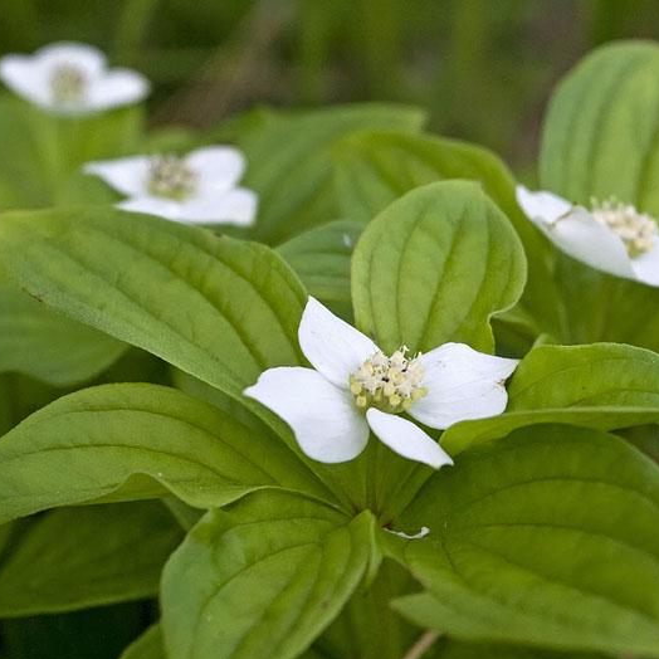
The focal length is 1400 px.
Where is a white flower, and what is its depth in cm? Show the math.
Position in the image: (379, 393)
Edges: (248, 387), (507, 395)
Size in pixels = √((507 - 248)² + (395 - 387)²) = 259 px
Actual size ≈ 2.7 cm
Distance = focal length × actual size / size in pixels = 1400 × 2.7 / 259 = 14.6 cm
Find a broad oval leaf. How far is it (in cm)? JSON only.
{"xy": [113, 459], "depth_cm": 14.6}
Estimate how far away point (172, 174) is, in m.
0.204
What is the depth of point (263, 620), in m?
0.132
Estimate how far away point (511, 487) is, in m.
0.146
